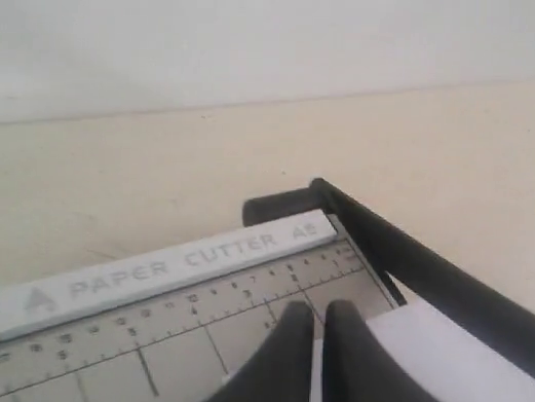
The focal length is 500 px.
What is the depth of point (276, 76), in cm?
37.5
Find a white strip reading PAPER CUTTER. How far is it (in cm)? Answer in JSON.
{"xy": [165, 271], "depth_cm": 21.1}
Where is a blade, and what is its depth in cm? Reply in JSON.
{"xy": [462, 298], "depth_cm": 22.2}
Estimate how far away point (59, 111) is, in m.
0.307
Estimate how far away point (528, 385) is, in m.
0.247
